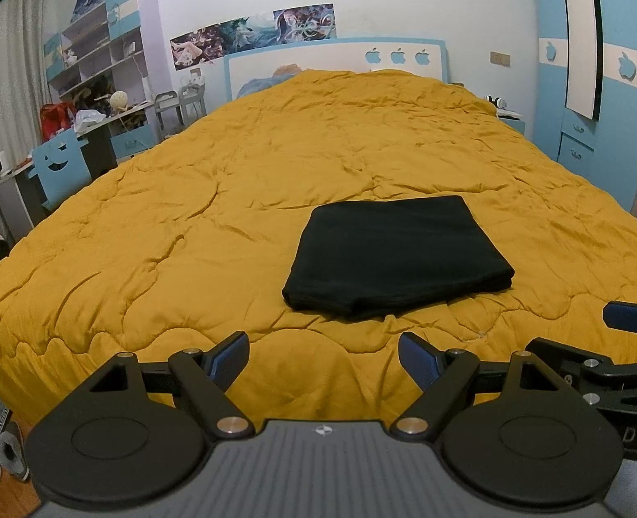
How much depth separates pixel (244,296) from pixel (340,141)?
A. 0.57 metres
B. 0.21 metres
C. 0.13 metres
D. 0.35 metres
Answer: A
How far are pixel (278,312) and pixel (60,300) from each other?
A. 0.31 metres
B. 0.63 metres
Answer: A
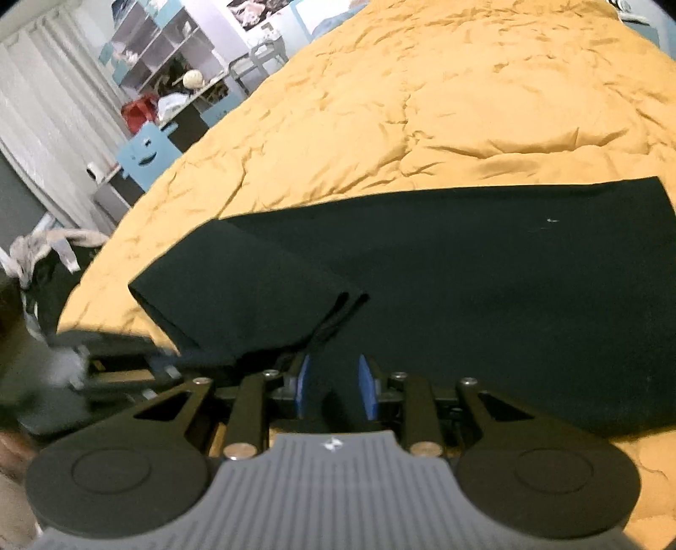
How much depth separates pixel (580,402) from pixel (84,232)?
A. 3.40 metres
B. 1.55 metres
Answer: B
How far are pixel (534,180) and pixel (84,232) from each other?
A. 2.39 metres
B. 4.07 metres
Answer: A
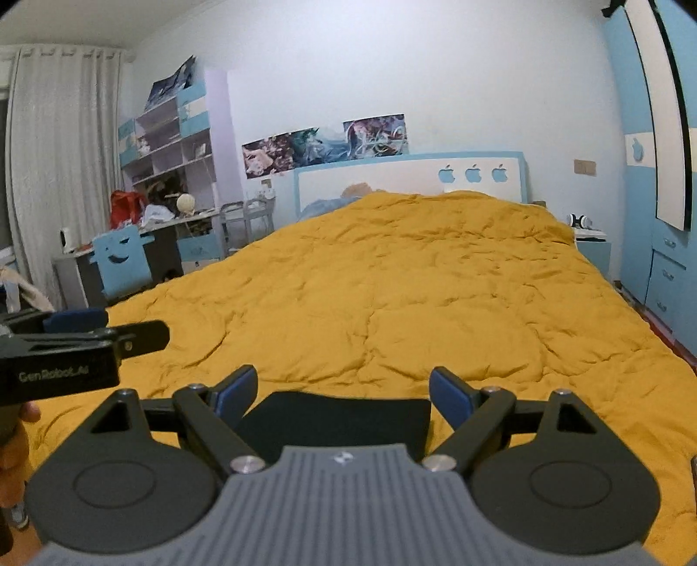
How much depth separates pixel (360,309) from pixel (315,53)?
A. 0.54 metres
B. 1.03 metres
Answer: B
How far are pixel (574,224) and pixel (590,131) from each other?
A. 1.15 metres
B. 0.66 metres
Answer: B
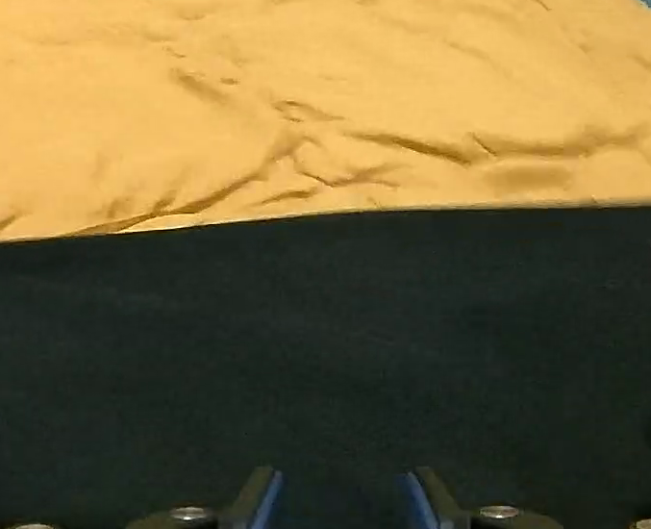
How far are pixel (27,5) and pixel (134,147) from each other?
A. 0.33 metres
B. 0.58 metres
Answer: A
